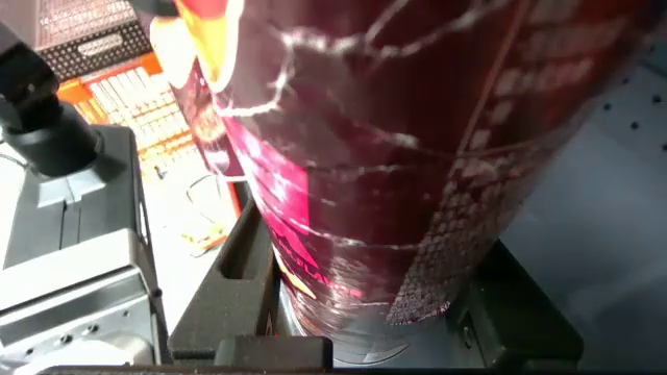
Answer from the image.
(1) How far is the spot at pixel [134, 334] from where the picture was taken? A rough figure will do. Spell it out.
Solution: thirty-five centimetres
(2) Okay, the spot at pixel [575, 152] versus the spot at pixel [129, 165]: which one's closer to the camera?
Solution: the spot at pixel [575, 152]
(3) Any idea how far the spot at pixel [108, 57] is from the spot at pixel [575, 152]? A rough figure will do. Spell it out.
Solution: seventy-four centimetres
